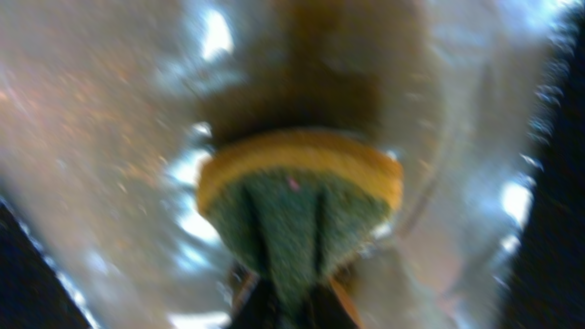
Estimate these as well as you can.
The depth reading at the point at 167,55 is 3.3 in.
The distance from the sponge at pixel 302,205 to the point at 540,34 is 3.1 in.
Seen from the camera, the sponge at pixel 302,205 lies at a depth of 3.0 in.
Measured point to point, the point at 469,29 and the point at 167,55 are 3.4 in apart.
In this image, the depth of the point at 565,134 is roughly 3.3 in.
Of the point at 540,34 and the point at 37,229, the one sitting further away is the point at 37,229.
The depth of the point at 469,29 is 3.2 in.
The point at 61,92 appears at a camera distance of 3.4 in.
